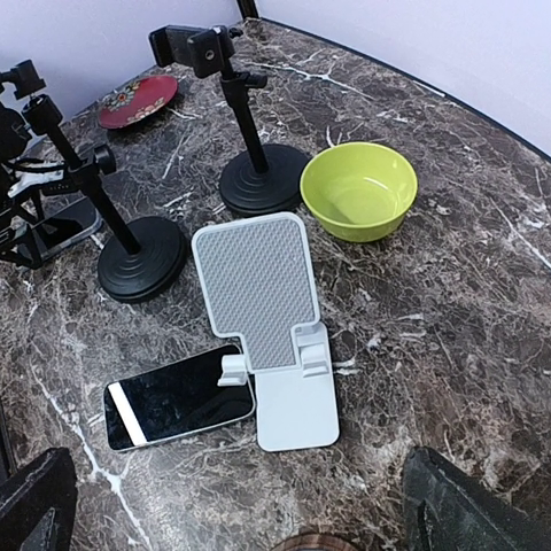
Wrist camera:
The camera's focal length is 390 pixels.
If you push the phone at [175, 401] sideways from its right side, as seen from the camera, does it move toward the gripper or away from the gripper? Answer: away from the gripper
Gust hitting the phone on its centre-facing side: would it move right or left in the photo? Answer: left
